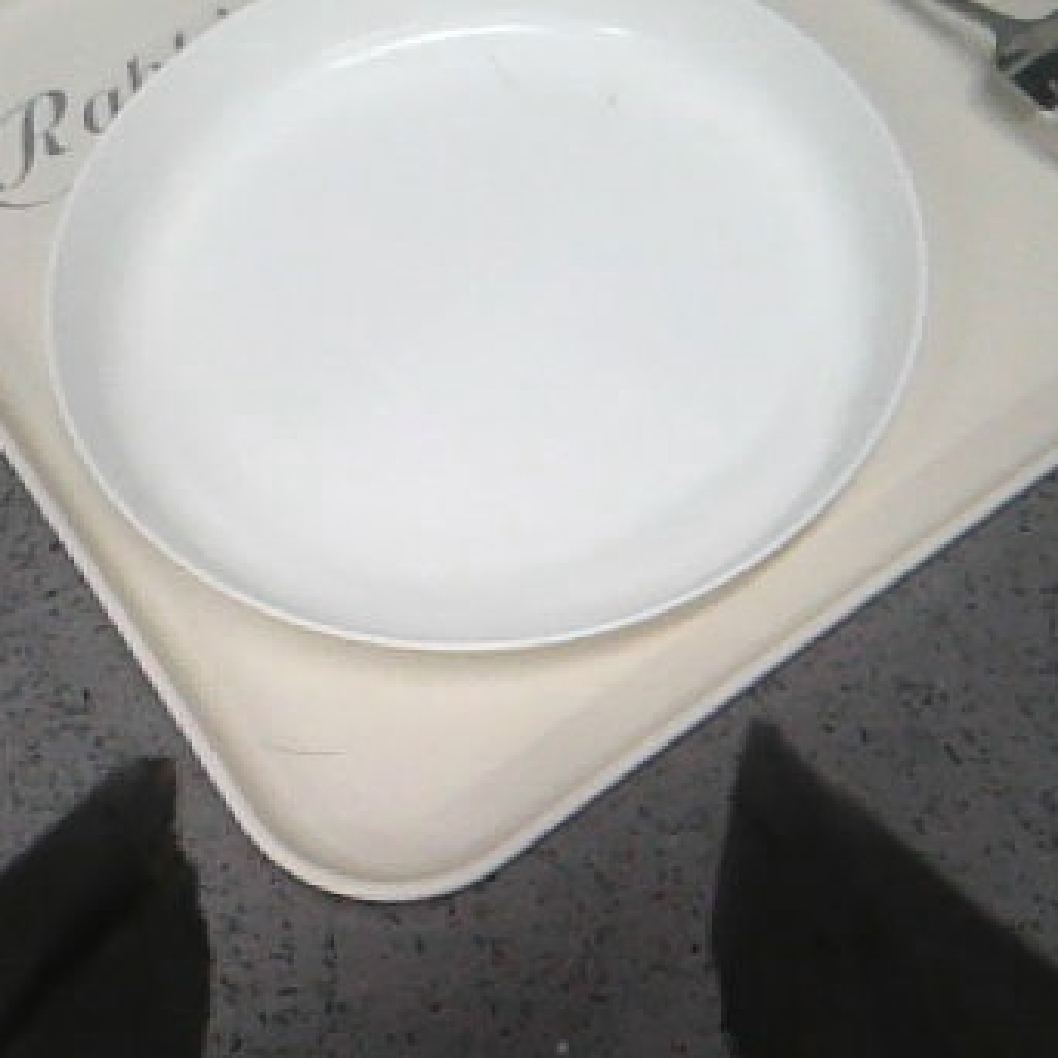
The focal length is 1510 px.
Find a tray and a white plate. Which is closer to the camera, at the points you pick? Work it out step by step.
Tray: pixel (391, 774), depth ≈ 28.7 cm
White plate: pixel (487, 279), depth ≈ 33.9 cm
Comparison: 28.7 < 33.9
Closer: tray
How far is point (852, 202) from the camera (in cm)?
33.0
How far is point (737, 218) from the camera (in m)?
0.34
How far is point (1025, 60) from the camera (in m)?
0.34
